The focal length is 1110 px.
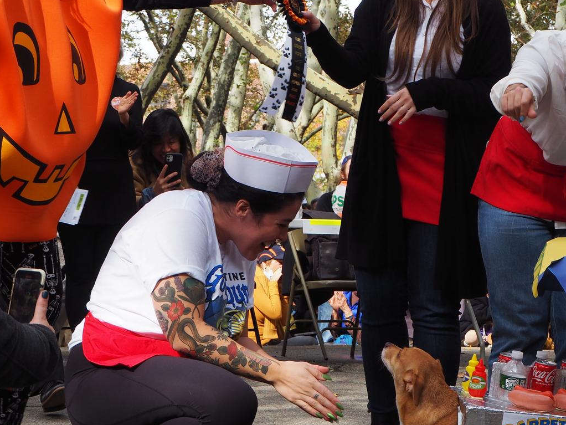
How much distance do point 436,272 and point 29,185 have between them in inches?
61.5

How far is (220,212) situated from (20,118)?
26.9 inches

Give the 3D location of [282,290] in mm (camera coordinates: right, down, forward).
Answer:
(0, 634, 9030)

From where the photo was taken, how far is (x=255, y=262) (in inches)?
148

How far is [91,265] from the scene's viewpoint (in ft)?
18.6

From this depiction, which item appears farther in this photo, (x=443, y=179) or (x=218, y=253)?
(x=443, y=179)

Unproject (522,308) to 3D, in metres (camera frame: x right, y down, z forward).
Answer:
(0.85, 0.34, 3.89)

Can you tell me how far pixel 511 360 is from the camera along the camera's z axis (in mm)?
3731

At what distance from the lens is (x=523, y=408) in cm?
357

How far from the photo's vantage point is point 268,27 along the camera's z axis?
915 inches

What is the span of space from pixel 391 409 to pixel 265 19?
61.7 feet

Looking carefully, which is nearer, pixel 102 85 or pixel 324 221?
pixel 102 85

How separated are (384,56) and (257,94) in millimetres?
28200

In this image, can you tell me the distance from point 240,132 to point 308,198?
15.1m

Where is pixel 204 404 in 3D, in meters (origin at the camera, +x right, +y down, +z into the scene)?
(-0.23, 0.55, 3.23)

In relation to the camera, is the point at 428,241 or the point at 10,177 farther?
the point at 428,241

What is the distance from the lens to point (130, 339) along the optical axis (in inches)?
133

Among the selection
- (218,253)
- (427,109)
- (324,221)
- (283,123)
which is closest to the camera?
(218,253)

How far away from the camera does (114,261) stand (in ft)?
11.5

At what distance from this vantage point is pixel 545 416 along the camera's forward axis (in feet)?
11.5

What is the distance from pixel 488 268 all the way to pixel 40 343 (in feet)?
6.46

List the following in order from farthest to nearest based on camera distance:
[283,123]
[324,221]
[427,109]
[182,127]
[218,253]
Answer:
[283,123]
[324,221]
[182,127]
[427,109]
[218,253]

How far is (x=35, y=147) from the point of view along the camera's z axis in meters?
3.55
